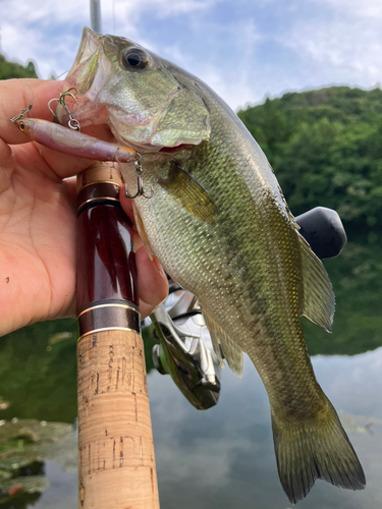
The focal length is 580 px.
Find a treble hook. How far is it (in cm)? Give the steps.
Pixel: (139, 181)
Edge pixels: (139, 154), (140, 195)
Apparent size = sqrt((140 - 139)^2 + (195 - 154)^2) = 41 px
Physical size: about 1.5 cm
Depth = focal length * physical size / apparent size = 580 * 1.5 / 41 = 21.2 cm
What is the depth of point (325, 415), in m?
0.237
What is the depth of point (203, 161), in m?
0.227
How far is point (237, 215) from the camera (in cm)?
22.6
